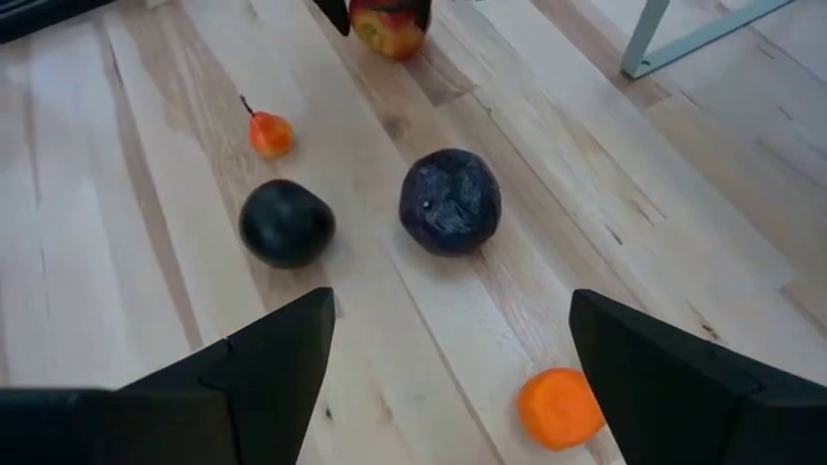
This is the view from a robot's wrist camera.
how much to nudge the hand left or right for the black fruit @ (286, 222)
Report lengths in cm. 8.7 cm left.
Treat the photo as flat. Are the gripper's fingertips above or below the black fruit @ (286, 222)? Below.
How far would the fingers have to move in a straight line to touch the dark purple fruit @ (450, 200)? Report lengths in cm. ~13.5 cm.
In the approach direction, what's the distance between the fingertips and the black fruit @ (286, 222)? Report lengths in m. ~0.137 m.
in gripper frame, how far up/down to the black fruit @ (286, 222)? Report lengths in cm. 2.4 cm down.
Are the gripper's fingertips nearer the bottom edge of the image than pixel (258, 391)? No.
